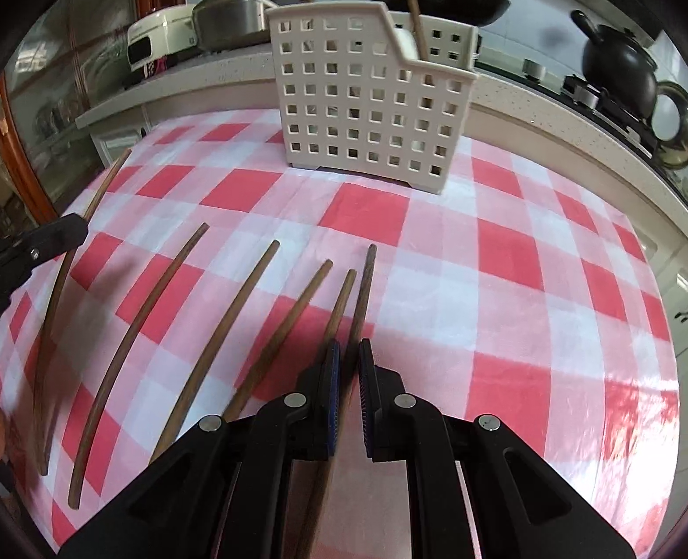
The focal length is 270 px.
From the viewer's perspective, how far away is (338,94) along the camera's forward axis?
163mm

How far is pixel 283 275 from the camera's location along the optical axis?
6.27 inches

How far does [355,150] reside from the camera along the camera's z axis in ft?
0.667

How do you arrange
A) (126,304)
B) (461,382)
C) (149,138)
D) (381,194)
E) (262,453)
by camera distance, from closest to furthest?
(262,453), (461,382), (126,304), (381,194), (149,138)

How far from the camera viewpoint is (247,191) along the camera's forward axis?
211mm

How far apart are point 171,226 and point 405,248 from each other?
186 millimetres

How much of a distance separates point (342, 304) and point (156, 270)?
5.42 inches

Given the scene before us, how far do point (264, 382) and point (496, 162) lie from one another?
317 mm

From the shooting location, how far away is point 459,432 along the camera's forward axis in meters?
0.068

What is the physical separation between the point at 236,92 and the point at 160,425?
1.406ft

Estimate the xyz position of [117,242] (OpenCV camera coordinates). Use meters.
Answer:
(-0.207, -0.035, 0.181)

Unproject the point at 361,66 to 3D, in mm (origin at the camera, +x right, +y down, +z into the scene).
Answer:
(11, -144, 141)

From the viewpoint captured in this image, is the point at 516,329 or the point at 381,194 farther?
the point at 381,194

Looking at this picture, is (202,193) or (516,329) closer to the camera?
(516,329)

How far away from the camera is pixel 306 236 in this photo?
17.9cm

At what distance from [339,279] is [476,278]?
8.8 cm

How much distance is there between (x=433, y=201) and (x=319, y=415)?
184 mm

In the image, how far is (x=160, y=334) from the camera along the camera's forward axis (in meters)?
0.134

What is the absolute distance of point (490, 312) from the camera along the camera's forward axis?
0.145 metres

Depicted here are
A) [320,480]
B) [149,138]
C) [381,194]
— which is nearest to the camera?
[320,480]

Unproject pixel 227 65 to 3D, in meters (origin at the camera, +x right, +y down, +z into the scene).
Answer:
(-0.166, -0.304, 0.266)

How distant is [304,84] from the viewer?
0.162 metres

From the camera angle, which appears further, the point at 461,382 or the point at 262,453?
the point at 461,382
